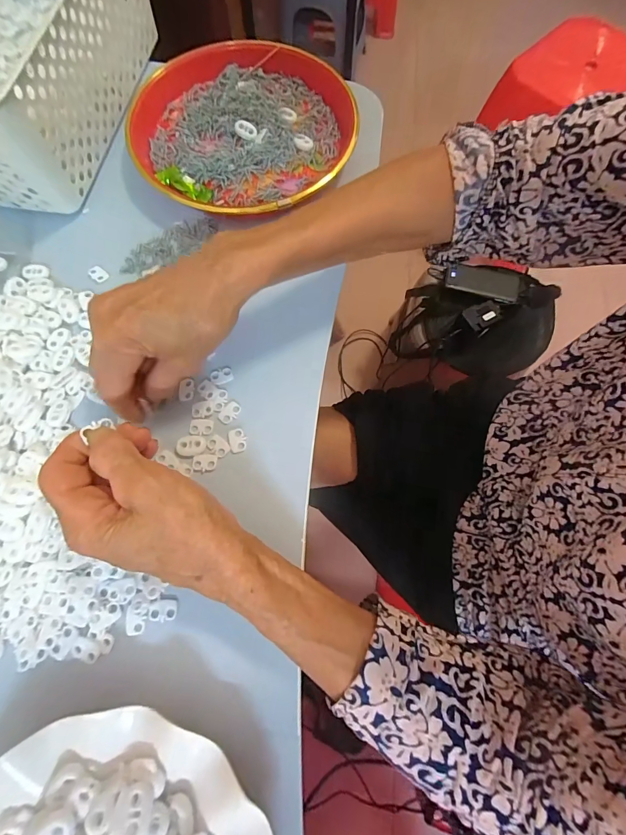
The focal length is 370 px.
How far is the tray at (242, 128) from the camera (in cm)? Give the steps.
Endpoints: (125, 128), (358, 128)
True size ≈ 23.3 cm
Size in pixels = 358 - 125 = 233 px
Depth = focal length × true size / size in pixels = 370 × 23.3 / 233 = 37.0 cm
